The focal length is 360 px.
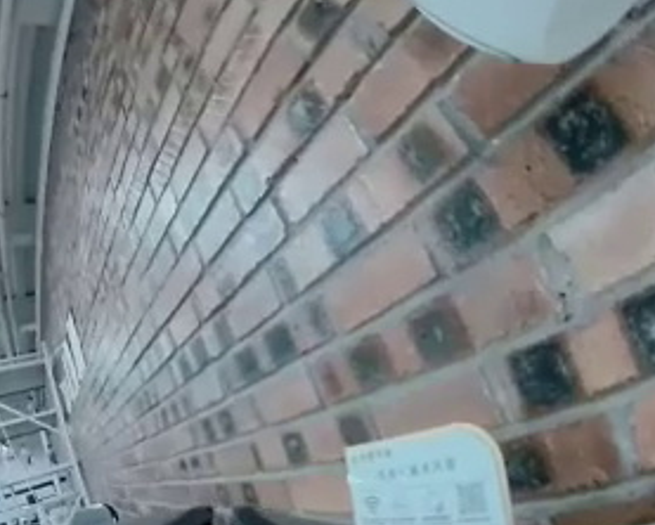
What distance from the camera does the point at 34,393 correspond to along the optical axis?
7.941 ft

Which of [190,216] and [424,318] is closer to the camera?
[424,318]

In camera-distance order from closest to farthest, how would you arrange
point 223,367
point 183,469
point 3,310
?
point 223,367
point 183,469
point 3,310

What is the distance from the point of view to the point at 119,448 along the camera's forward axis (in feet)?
3.28

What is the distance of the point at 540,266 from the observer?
0.788ft

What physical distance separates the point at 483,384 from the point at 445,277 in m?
0.09

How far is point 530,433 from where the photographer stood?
0.790 feet

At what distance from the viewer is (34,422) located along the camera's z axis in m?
1.79

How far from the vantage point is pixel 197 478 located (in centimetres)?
59.5

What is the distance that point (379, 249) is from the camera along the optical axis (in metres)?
0.32

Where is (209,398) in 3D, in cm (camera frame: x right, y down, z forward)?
(-18.8, 22.4, 53.5)

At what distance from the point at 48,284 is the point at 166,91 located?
77.13 inches

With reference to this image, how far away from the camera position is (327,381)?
366 millimetres

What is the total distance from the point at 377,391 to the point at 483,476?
15.2 cm

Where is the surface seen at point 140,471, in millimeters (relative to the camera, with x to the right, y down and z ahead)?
(-543, 638, 861)

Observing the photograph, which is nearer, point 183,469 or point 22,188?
point 183,469

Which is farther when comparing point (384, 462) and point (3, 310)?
point (3, 310)

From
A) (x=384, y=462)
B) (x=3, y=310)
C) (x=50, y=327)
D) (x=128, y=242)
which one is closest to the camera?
(x=384, y=462)

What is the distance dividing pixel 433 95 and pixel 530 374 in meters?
0.21

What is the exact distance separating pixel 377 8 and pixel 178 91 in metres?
0.36

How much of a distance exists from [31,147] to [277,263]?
2430 millimetres

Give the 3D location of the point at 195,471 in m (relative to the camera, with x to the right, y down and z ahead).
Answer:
(-0.248, 0.420, 0.601)

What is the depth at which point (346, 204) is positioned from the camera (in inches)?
13.37
